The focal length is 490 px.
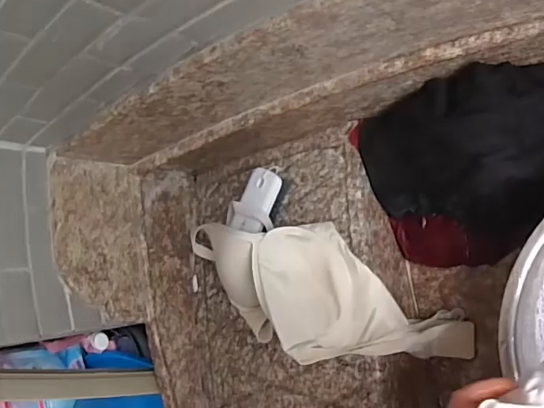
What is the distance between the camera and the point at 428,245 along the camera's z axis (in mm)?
612

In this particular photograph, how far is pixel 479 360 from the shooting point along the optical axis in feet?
1.862

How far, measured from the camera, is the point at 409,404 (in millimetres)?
539

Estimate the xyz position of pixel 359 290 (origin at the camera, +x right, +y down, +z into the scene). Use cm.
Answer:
(9.9, 9.9, 54.4)

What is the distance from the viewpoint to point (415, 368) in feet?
1.875

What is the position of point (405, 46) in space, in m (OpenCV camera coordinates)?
(0.115, -0.147, 0.421)

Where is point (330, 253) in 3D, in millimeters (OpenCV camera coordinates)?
(69, 57, 565)

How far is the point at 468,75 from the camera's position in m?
0.470

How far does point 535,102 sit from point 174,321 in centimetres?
54.6

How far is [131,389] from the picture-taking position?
0.691 meters

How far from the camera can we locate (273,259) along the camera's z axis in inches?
22.15

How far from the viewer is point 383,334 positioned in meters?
0.523

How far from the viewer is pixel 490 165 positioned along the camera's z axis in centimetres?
47.9
